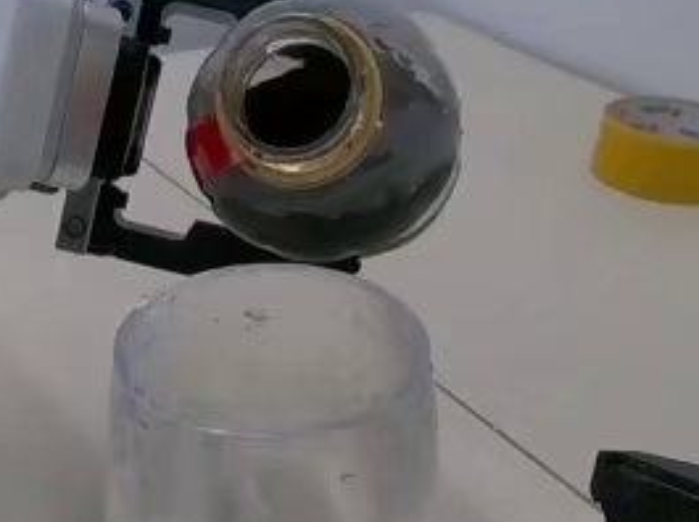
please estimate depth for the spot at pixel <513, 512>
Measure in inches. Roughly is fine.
Approx. 15 inches
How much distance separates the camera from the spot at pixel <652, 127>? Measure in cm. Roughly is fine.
Approx. 64 centimeters
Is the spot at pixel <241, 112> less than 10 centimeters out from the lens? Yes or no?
No
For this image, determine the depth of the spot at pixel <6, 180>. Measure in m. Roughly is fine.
Approx. 0.24 meters
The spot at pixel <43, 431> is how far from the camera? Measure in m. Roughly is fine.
Approx. 0.40 meters
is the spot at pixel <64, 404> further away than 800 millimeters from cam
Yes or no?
No
